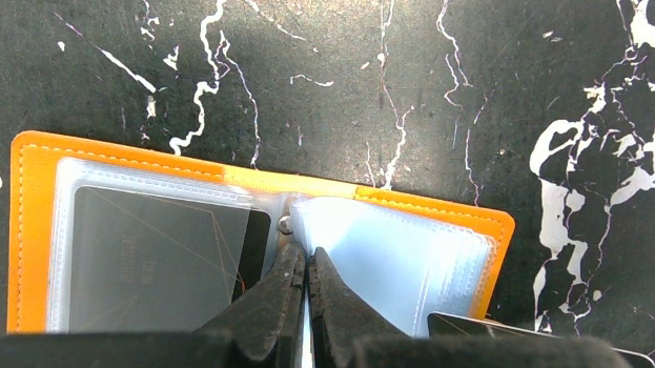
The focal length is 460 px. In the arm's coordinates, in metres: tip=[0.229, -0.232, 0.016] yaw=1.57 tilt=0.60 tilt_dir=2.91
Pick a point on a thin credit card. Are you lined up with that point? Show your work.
Thin credit card: pixel (446, 324)
Where the gripper would land if lowered vertically: (303, 251)
Offset right in the image ~ 0.049 m
Offset up in the image ~ -0.027 m
Image right, in the arm's axes = (cos(yaw), sin(yaw)) = (cos(1.57), sin(1.57)) = (0.001, 1.000)
Image up, in the arm's axes = (-sin(yaw), cos(yaw)) = (-1.000, 0.001)
Move = offset right * image right + offset up * image up = 0.049 * (0.001, 1.000) + (-0.027) * (-1.000, 0.001) = (0.027, 0.049) m
Goal = tip + move = (0.229, -0.232) + (0.027, 0.049) = (0.256, -0.183) m
Length of the move = sqrt(0.027**2 + 0.049**2) = 0.056 m
Lined up (within 0.02 m)? 0.056 >= 0.02, so no
